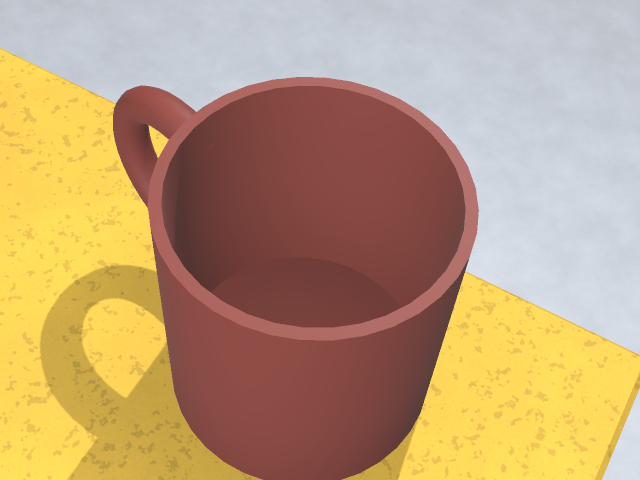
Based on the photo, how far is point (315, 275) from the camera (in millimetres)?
301

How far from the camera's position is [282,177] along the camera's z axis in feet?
0.89

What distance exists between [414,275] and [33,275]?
11.6cm

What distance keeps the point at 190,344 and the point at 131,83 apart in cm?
127.6

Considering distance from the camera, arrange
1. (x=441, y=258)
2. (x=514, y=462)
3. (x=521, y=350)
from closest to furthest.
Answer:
(x=441, y=258)
(x=514, y=462)
(x=521, y=350)

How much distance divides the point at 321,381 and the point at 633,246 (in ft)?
3.91

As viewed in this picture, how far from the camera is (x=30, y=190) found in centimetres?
31.9

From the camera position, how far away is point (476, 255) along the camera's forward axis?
1310mm

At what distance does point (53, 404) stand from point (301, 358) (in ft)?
0.33

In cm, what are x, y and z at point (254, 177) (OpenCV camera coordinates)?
(-1.8, -1.7, 26.8)

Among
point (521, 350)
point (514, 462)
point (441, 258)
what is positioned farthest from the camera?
point (521, 350)

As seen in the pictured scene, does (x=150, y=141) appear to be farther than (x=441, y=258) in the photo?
Yes

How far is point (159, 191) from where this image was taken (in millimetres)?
222

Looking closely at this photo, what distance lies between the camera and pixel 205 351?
0.22 m

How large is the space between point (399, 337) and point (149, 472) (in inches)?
3.68

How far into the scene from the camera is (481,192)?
1372 mm

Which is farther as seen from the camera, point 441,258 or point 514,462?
point 514,462

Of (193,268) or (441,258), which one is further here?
(193,268)

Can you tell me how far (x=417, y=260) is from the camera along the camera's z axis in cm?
27.3

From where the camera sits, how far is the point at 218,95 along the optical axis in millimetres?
1450

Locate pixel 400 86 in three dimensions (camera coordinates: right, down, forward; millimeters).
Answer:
(120, -229, 1480)

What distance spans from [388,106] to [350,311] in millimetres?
76

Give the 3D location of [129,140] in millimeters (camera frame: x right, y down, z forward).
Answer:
(-53, -27, 273)
